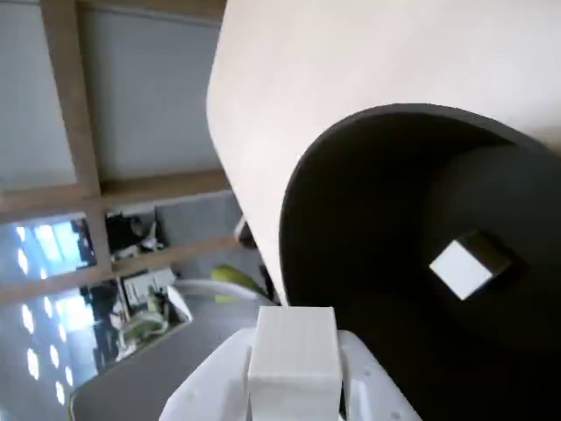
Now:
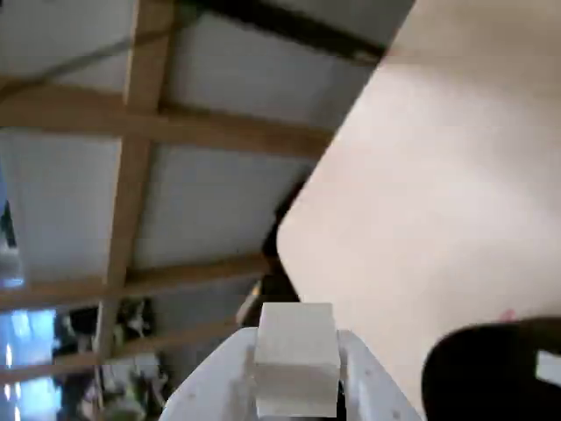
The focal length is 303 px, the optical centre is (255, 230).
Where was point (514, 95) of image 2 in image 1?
out of view
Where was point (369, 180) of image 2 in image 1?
out of view
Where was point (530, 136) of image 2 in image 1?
out of view
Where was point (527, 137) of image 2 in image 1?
out of view
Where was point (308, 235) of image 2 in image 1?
[248, 85]
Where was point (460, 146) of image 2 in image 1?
out of view
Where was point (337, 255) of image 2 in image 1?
[278, 105]
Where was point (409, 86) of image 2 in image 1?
out of view
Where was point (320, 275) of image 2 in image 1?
[259, 140]
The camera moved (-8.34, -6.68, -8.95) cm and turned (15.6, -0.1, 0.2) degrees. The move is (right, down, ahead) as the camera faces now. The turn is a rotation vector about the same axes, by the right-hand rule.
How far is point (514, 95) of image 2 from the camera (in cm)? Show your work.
Match in image 1: out of view, so can't triangulate
Depth ≈ 23.4 cm
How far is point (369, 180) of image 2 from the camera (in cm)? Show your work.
Match in image 1: out of view, so can't triangulate
Depth ≈ 34.4 cm
